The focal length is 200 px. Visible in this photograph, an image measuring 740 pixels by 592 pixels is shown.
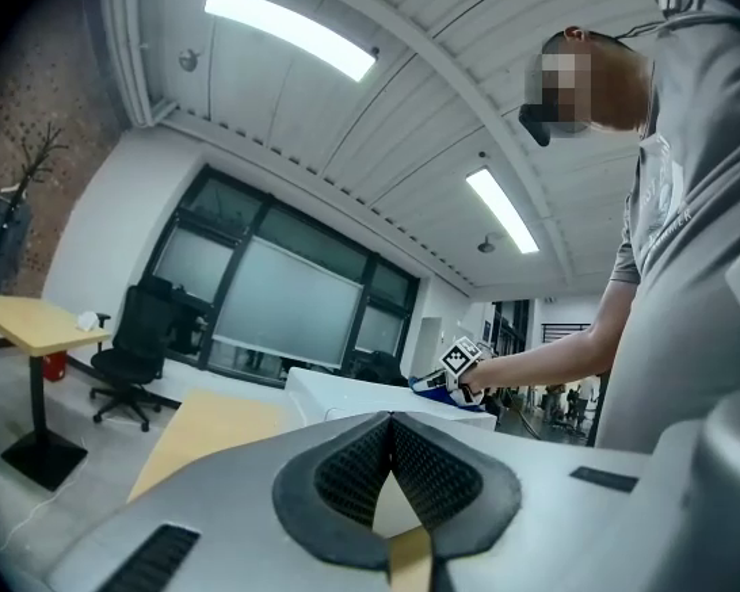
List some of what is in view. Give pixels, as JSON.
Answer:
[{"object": "microwave", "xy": [348, 397]}]

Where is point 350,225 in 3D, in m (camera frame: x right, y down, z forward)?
(-0.274, -0.959, 2.740)

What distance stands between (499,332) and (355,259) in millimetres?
4433

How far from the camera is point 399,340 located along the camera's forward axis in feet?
10.948

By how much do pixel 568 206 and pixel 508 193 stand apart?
26.13 inches

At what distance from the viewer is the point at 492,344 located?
184.21 inches

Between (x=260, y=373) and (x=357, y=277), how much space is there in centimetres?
189.9

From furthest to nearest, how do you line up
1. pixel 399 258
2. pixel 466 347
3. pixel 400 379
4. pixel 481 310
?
pixel 481 310 > pixel 399 258 > pixel 400 379 > pixel 466 347

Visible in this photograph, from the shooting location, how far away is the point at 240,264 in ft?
7.466

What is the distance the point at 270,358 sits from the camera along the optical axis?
7.791 ft

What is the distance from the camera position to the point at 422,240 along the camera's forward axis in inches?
120.69

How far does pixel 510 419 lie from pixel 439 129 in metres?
5.479

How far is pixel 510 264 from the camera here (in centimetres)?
281.3

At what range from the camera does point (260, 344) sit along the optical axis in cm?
230.9

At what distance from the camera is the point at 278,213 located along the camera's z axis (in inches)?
103.40

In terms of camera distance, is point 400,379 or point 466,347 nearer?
point 466,347

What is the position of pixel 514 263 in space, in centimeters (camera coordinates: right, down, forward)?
(223.1, -54.6, 274.3)

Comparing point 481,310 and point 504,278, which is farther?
point 481,310
